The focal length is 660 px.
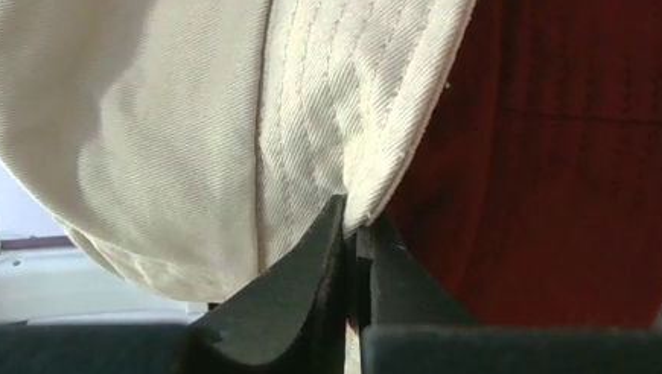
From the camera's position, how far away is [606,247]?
139mm

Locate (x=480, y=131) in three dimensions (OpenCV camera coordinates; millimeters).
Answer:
(31, -12, 133)

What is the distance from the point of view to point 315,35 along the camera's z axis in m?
0.13

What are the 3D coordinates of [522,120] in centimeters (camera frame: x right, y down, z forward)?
(4.0, -1.4, 13.4)

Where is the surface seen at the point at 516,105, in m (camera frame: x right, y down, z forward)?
(0.039, -0.017, 0.134)

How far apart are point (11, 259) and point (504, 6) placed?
472 millimetres

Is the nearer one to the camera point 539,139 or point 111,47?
point 539,139

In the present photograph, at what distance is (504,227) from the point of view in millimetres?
139

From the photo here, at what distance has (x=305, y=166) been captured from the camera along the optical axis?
5.46 inches

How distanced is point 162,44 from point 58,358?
12.6 centimetres

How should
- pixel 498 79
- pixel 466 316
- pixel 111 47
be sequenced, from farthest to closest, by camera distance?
pixel 111 47 > pixel 498 79 > pixel 466 316

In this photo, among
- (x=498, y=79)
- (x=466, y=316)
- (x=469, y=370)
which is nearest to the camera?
(x=469, y=370)

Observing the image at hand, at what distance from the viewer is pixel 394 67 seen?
122 mm

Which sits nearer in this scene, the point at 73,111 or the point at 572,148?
the point at 572,148

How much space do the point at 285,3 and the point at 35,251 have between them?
1.446 ft

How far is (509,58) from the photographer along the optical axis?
133 millimetres

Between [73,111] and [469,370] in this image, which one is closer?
[469,370]

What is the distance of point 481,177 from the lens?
0.442 ft

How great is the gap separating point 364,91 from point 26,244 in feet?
1.53

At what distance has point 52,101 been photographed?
0.518ft

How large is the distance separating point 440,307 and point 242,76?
0.250 ft

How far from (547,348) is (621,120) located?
0.11 metres

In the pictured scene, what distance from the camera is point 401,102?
120mm
